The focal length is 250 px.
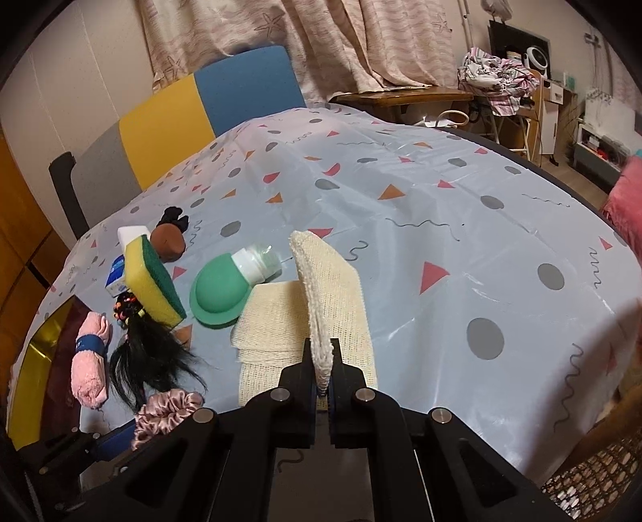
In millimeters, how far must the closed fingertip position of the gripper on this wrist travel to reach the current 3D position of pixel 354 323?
24

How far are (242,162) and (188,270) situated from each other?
0.982 feet

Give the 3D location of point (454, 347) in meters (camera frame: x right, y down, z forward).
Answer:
(0.086, 0.043, 0.135)

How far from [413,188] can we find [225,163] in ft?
1.394

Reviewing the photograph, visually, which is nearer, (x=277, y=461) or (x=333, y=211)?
(x=277, y=461)

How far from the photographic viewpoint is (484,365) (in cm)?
12.3

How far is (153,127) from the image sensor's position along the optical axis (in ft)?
2.183

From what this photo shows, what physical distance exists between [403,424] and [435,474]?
0.064 feet

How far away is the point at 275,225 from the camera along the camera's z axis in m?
0.283

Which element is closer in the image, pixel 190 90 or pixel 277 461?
pixel 277 461

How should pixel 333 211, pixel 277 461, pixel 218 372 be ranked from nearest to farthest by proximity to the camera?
1. pixel 277 461
2. pixel 218 372
3. pixel 333 211

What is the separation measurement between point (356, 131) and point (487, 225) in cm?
34.4

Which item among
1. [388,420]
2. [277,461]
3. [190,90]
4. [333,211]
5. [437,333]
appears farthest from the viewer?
[190,90]

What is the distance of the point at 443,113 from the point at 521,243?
827 mm

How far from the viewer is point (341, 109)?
67.7 cm

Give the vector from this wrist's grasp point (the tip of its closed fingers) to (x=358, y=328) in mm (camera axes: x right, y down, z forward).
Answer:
(21, -9, 8)

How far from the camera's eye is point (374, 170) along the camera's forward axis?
304 mm

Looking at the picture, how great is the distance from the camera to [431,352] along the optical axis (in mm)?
138

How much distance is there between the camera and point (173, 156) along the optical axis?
0.757 meters

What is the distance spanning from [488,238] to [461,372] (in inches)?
5.42

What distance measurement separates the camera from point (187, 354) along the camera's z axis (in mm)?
184

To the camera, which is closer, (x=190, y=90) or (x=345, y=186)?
(x=345, y=186)

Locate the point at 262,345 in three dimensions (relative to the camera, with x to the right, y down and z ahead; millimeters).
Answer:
(-38, 43, 158)

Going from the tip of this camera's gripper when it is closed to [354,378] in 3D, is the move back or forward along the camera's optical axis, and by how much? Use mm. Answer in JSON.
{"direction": "back", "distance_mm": 41}

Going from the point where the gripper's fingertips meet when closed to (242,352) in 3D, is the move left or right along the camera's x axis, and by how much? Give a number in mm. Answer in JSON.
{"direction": "left", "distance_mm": 54}

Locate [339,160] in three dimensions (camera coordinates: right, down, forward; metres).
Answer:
(0.031, -0.188, 0.355)

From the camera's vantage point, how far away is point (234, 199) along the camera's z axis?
0.363m
